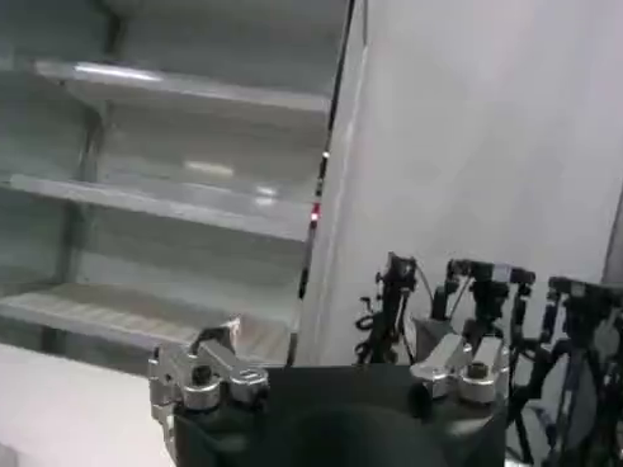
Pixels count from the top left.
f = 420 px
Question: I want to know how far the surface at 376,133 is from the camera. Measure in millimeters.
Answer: Approximately 1616 mm

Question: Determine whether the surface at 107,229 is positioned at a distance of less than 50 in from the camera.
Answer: No

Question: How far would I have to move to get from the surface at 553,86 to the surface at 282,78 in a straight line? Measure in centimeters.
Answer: Approximately 101.5 cm

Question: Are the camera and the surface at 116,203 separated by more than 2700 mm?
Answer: No

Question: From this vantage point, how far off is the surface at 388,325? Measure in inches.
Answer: Approximately 46.5 in

